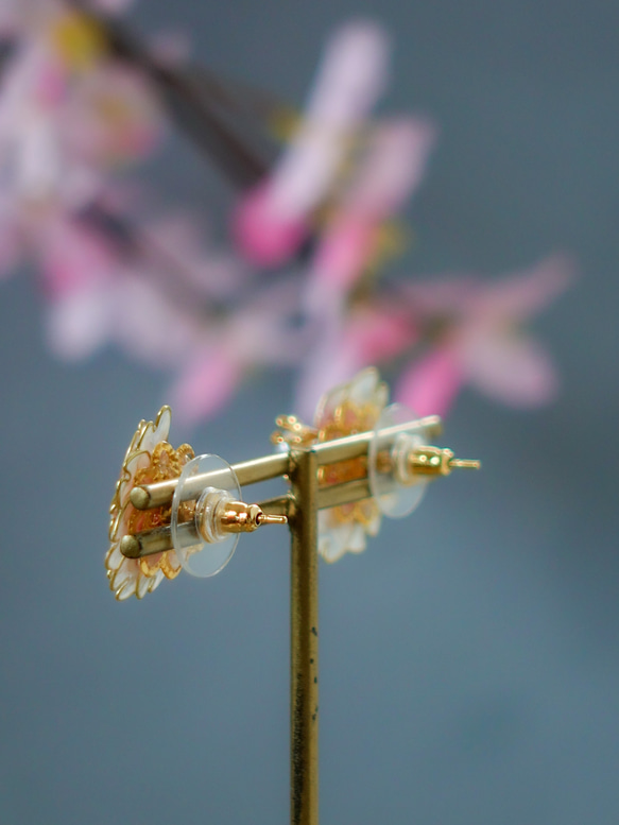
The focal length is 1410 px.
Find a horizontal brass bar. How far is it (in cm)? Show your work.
Location: (275, 464)
Opposite edges: (131, 500), (439, 422)
Apparent size = sqrt((439 - 131)^2 + (500 - 422)^2) = 318 px
True size ≈ 3.0 cm
Depth = focal length * true size / apparent size = 1410 * 3.0 / 318 = 13.3 cm
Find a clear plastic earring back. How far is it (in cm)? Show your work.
Location: (204, 522)
Opposite edges: (200, 577), (208, 454)
Apparent size = sqrt((208 - 200)^2 + (577 - 454)^2) = 123 px
True size ≈ 1.1 cm
Depth = focal length * true size / apparent size = 1410 * 1.1 / 123 = 12.6 cm
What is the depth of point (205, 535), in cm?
12.1
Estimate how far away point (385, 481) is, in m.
0.148
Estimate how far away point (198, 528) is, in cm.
12.1
